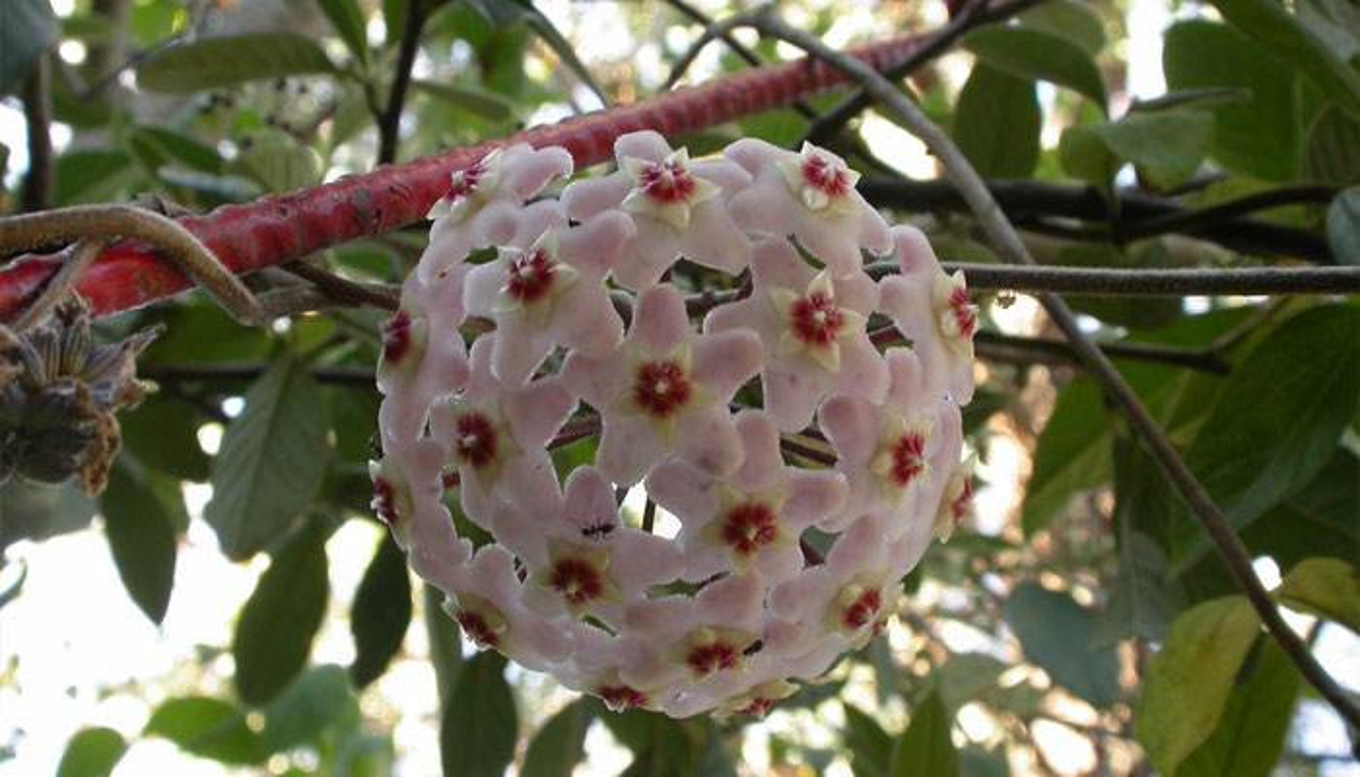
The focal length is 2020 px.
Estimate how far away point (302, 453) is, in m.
0.413
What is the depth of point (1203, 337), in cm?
43.3
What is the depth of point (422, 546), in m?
0.306
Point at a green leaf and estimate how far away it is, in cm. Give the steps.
Position in the image: (269, 461)
Endpoints: (236, 560), (300, 366)
Apparent size = sqrt((300 - 236)^2 + (560 - 366)^2) = 204 px
Actual size ≈ 4.2 cm
Distance = focal length * actual size / apparent size = 2020 * 4.2 / 204 = 41.6 cm
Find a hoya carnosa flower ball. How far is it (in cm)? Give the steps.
Position in the image: (673, 418)
Endpoints: (381, 389), (970, 459)
Apparent size = sqrt((970 - 381)^2 + (459 - 389)^2) = 593 px
Actual size ≈ 8.7 cm
Distance = focal length * actual size / apparent size = 2020 * 8.7 / 593 = 29.6 cm
